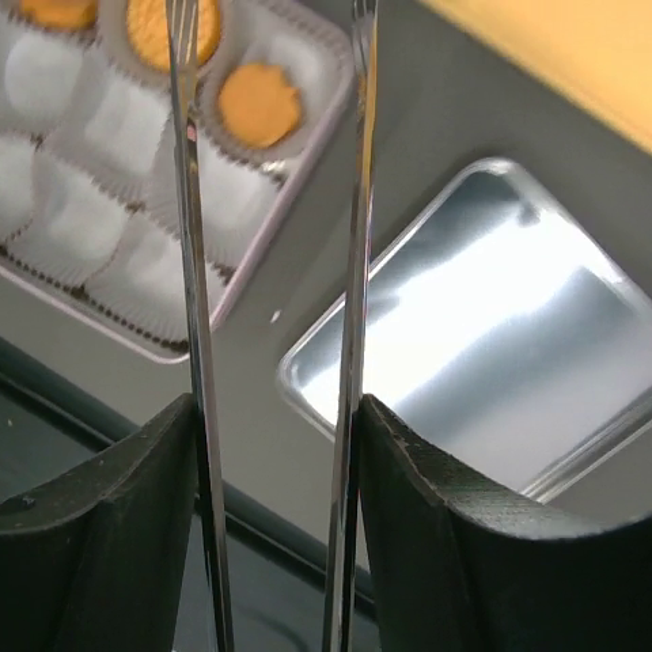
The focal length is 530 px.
1. Compute the norm of the vector from the orange cookie at pixel (x=258, y=105) to the yellow tray at pixel (x=639, y=61). Tell me briefly.
It's about 196 mm.
2. Set the gripper width for the orange cookie at pixel (x=258, y=105): how wide is it? Tell me briefly.
That'd be about 39 mm.
3. Give the depth of the orange cookie at pixel (x=258, y=105) relative to the camera. Tell me briefly.
Its depth is about 273 mm.
4. Estimate depth: the yellow tray. Tell me briefly.
Estimated at 269 mm.
